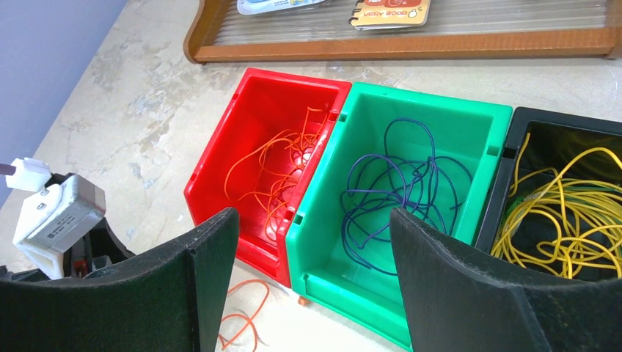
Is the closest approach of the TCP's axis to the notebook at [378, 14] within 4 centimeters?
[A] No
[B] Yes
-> [A] No
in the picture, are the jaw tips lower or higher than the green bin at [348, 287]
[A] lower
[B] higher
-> [B] higher
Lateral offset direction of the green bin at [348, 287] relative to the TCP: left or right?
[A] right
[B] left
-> [A] right
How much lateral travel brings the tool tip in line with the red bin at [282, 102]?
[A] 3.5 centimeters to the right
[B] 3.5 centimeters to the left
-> [B] 3.5 centimeters to the left
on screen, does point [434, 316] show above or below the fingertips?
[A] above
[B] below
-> [B] below
